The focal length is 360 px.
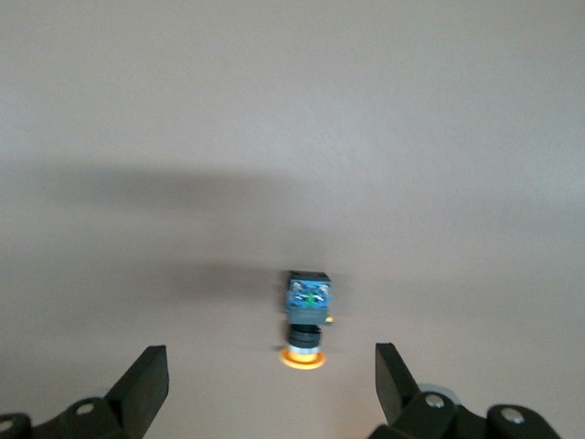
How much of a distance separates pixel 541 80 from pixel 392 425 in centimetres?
34.1

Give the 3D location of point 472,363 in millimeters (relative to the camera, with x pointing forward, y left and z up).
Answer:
(348, -176, -141)

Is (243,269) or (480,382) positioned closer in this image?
(243,269)

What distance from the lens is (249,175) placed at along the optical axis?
0.299 m

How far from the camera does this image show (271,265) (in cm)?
31.4

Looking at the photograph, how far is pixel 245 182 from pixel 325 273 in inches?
4.26

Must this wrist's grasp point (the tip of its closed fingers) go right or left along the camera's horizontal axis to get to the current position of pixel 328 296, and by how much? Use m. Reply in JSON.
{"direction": "right", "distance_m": 0.040}

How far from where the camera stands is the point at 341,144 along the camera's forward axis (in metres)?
0.302

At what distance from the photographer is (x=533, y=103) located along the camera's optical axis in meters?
0.312

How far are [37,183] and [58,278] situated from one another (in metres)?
0.081

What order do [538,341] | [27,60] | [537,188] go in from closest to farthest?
1. [27,60]
2. [537,188]
3. [538,341]

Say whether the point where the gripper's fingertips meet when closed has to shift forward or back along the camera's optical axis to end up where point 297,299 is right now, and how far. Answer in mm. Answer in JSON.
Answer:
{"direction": "forward", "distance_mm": 134}

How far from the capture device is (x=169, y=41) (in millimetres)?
276

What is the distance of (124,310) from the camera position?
12.12 inches

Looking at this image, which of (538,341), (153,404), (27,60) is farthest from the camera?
(538,341)

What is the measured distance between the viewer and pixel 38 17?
0.266m

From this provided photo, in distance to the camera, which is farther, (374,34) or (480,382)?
(480,382)

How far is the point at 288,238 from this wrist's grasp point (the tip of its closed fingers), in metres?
0.154

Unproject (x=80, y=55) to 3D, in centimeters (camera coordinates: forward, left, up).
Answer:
(27.2, 16.6, 12.9)

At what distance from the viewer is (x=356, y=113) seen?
299 mm

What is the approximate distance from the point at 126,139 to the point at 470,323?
13.88 inches

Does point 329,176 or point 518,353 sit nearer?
point 329,176

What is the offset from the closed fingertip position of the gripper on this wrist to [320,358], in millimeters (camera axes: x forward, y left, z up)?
(152, -34, -63)

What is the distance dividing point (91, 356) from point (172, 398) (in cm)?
8.1

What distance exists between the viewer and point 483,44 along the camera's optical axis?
29.9cm

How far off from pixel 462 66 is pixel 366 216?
0.499 feet

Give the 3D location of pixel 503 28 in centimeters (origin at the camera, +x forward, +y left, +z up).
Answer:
(29.9, -17.8, 16.4)
